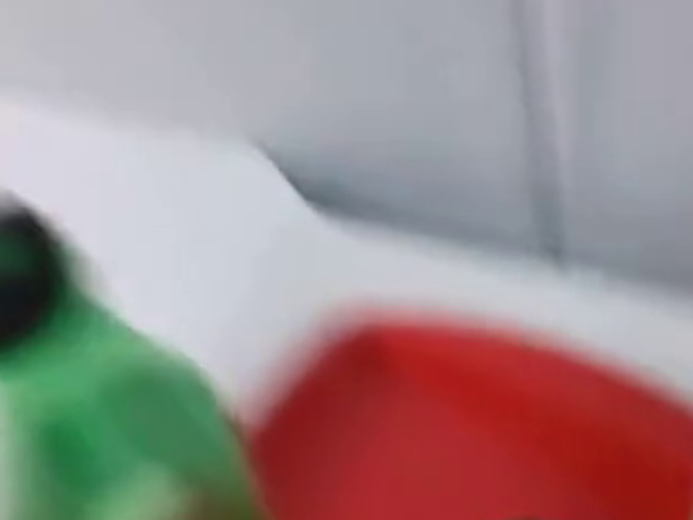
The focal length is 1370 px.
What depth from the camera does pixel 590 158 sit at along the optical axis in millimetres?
534

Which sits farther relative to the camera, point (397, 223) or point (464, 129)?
point (397, 223)

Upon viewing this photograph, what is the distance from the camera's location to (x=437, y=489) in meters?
0.493

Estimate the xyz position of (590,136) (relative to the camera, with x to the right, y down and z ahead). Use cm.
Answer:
(9.4, -4.8, 52.3)

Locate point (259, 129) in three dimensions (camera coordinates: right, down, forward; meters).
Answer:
(-0.038, -0.057, 0.602)

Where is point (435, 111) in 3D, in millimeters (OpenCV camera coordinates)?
(36, -60, 547)

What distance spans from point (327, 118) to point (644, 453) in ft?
0.661

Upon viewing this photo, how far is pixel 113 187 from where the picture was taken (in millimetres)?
610

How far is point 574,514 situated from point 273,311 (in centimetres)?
15.0

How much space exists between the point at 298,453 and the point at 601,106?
0.171m

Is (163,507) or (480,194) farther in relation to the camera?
(480,194)

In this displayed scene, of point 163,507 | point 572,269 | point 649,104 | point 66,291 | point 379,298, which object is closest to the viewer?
point 66,291

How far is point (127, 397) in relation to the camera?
0.297 meters

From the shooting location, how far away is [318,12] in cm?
52.5

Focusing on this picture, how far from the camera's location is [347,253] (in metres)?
0.566

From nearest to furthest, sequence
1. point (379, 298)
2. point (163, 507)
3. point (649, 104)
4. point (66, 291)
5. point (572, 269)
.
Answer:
point (66, 291)
point (163, 507)
point (649, 104)
point (379, 298)
point (572, 269)

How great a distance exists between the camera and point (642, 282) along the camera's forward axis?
57.8 cm

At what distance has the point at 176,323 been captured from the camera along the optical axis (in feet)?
1.836

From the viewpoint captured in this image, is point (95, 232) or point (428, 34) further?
point (95, 232)

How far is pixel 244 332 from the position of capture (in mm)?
551

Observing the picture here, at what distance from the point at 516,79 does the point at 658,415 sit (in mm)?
137

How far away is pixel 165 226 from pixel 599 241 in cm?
18.5

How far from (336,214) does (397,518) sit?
16.1 cm
